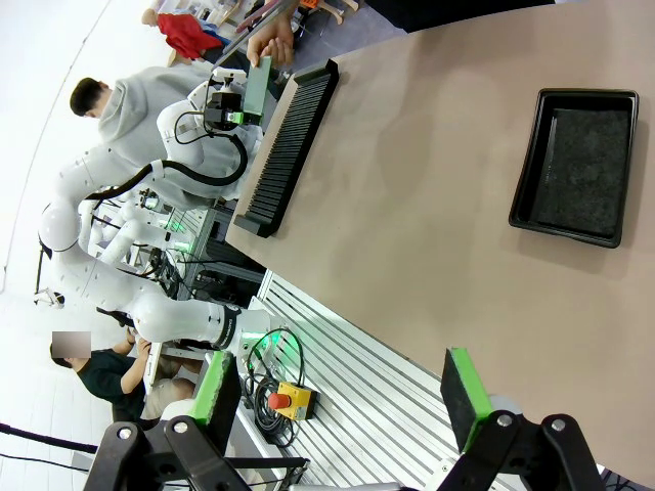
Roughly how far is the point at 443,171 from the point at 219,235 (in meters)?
1.871

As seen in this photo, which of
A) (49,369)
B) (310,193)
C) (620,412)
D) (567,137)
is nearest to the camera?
(620,412)

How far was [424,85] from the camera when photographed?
1.987 ft

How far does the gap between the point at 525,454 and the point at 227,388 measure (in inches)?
4.05

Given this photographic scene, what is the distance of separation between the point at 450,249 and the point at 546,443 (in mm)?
416

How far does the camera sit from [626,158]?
28.9cm

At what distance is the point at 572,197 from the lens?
1.132 ft

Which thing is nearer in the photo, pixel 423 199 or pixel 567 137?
pixel 567 137

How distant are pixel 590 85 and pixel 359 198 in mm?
437

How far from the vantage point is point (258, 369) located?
39.95 inches

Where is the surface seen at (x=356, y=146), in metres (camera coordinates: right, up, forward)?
(0.056, 0.213, 0.718)

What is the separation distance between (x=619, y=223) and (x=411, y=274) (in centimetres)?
29.7

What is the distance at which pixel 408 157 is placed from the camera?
59.1 centimetres

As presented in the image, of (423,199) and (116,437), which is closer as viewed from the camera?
(116,437)

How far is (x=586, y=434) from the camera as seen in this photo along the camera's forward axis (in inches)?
10.61

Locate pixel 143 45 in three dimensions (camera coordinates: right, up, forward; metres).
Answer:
(-2.305, 2.577, 3.652)

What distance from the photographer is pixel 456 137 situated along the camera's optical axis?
20.40 inches

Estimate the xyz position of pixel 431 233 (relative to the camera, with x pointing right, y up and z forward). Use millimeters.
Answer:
(147, 27, 512)

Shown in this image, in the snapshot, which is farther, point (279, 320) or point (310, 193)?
point (279, 320)

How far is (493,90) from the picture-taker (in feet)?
1.574

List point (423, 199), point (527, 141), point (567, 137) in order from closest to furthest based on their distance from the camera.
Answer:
point (567, 137), point (527, 141), point (423, 199)

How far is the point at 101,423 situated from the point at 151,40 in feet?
14.151

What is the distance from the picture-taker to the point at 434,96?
1.905 ft
